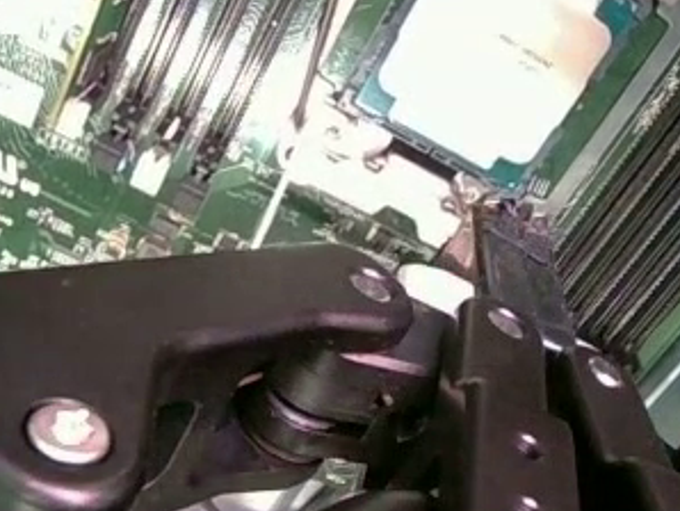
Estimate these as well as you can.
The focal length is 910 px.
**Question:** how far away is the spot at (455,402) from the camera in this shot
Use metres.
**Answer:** Depth: 0.101m.

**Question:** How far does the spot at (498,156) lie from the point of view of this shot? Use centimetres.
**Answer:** It's about 21.9cm away.

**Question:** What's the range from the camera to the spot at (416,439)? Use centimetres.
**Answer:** About 11.4cm from the camera.

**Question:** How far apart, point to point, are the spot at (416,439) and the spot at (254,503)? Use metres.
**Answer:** ~0.210m

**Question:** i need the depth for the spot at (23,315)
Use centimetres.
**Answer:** Somewhere near 8.3cm.

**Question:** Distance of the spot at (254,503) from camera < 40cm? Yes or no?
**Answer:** Yes.

